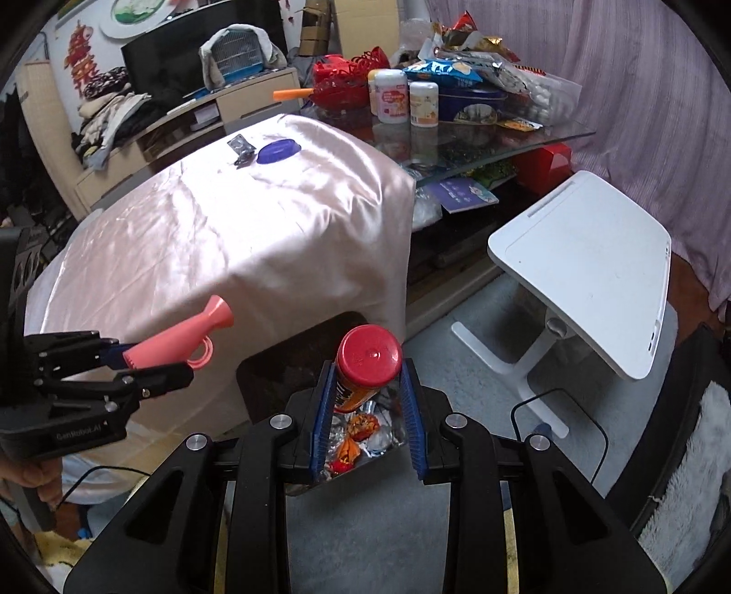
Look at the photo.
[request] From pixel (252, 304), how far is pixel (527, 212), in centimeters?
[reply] 48.2
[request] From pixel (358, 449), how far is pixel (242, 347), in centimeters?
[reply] 27.9
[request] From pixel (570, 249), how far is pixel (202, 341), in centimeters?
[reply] 52.6
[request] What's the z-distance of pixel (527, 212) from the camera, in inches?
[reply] 17.4
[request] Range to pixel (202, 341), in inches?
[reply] 7.1
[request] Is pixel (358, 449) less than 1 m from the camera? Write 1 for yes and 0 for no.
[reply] 1
